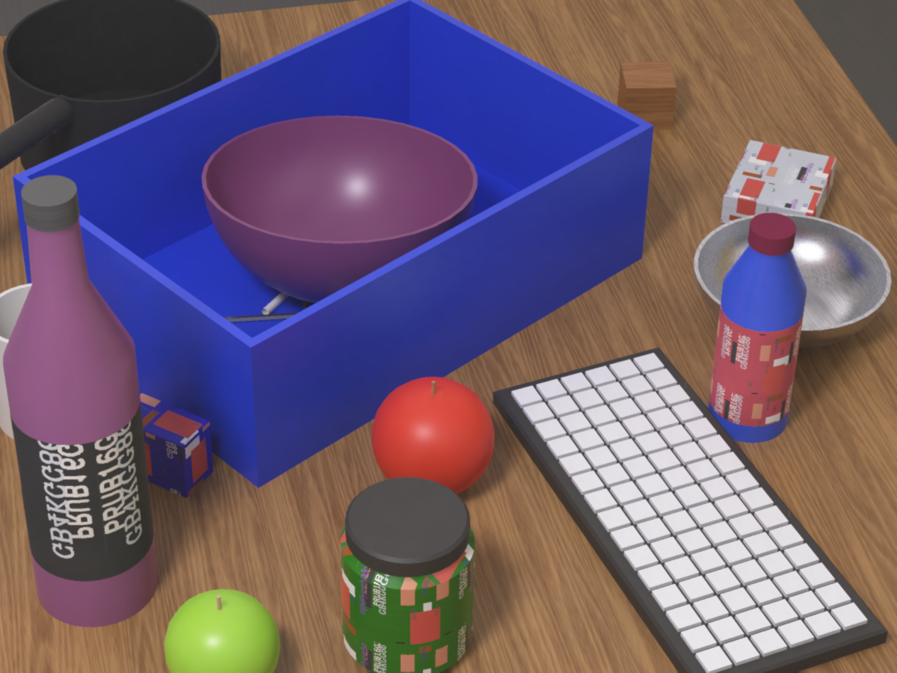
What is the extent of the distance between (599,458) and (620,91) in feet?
1.512

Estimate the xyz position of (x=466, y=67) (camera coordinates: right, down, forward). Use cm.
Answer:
(1.4, -21.1, 167.9)

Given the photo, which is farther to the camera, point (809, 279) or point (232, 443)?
point (809, 279)

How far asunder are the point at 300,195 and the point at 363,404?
9.18 inches

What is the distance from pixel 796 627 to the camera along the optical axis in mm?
1308

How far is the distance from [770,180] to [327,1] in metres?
2.212

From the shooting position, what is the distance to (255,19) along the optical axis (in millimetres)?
1905

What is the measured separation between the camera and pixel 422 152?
5.301ft

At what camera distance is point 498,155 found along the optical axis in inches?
66.80

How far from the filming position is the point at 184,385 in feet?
4.720

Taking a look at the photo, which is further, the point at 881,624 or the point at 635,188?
the point at 635,188

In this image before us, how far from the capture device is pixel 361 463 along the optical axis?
1444 millimetres

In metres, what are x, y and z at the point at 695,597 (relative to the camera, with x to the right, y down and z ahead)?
(0.153, 0.162, 1.326)

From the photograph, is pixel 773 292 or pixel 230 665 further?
pixel 773 292

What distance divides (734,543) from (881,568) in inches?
3.84

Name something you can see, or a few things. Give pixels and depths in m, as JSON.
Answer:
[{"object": "pot", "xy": [100, 69], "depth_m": 1.786}, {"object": "cube", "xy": [648, 92], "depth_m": 1.749}]

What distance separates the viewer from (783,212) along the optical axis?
1.643m

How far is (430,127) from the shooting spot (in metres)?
1.747
